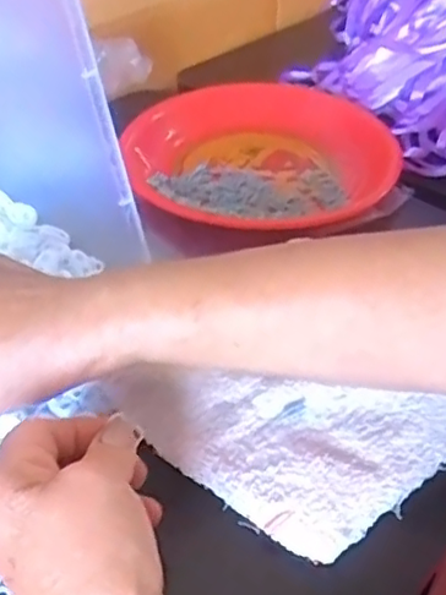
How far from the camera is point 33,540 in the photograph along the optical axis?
0.255 meters

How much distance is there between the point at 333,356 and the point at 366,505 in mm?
80

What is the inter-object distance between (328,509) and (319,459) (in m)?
0.030

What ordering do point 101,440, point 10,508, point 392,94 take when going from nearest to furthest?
point 10,508 < point 101,440 < point 392,94

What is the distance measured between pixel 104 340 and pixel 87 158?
222 mm

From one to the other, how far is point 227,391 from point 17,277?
0.423 feet

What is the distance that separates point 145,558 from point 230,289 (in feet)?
0.420

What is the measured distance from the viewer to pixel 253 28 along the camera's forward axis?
933mm

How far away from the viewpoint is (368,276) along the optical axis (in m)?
0.325

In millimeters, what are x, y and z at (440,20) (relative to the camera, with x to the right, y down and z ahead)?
(201, -255, 660)

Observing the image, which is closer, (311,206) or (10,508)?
(10,508)

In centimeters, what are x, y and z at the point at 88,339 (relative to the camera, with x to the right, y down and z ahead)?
(-6.1, 2.0, 32.9)

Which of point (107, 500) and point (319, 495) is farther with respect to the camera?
point (319, 495)

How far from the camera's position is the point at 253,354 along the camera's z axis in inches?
13.31

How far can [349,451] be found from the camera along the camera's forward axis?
1.216 ft

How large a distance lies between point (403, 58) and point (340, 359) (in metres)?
0.438

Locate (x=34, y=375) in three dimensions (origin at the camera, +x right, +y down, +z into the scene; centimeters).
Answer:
(-8.6, 3.6, 32.8)

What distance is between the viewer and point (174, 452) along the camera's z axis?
37.9 cm

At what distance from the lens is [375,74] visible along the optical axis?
0.687 m

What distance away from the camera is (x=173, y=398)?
0.401m

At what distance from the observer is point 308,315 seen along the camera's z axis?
0.325 m

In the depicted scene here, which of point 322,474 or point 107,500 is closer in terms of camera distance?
point 107,500

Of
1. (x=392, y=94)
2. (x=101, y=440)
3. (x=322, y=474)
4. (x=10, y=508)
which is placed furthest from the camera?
(x=392, y=94)
